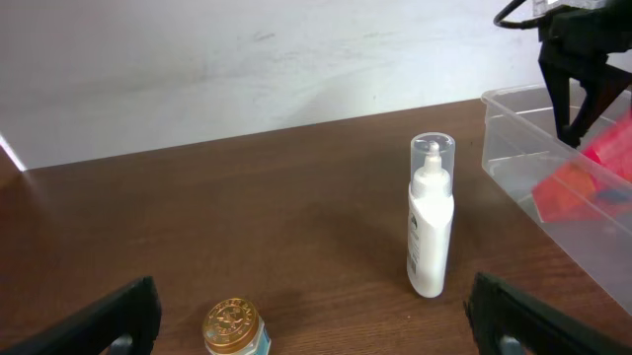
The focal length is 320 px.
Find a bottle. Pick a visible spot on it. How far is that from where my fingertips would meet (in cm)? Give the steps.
Where the fingertips would meet: at (313, 291), depth ≈ 9.5 cm
Bottle: at (431, 200), depth ≈ 22.5 cm
Forward = object depth - fingertip depth = 22.5 - 9.5 = 13.0 cm
Right of the fingertips ≈ 8.1 cm
Down from the fingertips ≈ -1.8 cm
Total distance = sqrt(forward^2 + right^2 + down^2) = sqrt(13.0^2 + 8.1^2 + (-1.8)^2) = 15.4 cm
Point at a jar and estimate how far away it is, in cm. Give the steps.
Position in the image: (233, 326)
Opposite edges: (202, 326), (264, 326)
Size in the image = 264 - 202 = 62 px
Actual size ≈ 4.3 cm
Depth = focal length * actual size / size in the image = 320 * 4.3 / 62 = 22.2 cm
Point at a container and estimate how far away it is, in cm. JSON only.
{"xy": [525, 153], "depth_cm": 32.6}
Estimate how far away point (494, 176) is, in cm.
40.2
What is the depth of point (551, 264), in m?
0.287
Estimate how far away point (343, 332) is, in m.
0.261
